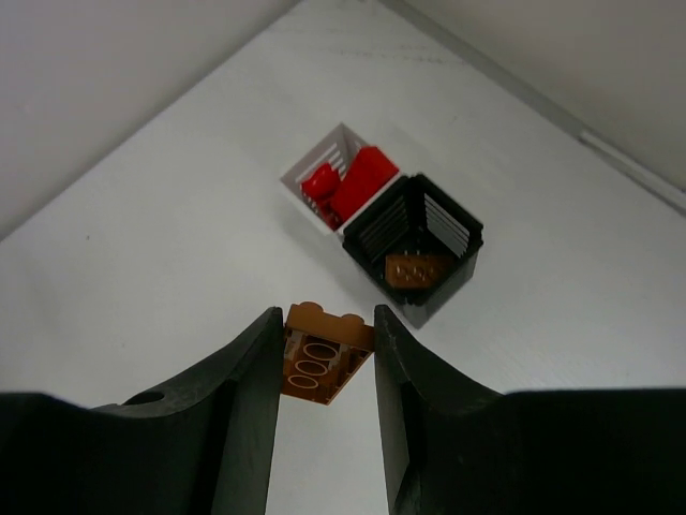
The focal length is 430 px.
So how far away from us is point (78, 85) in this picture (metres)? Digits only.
0.488
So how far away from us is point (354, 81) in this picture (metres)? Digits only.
0.512
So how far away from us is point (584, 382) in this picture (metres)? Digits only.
0.356
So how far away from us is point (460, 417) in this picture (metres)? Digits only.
0.043
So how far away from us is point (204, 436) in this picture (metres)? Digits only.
0.062
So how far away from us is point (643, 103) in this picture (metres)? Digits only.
0.378
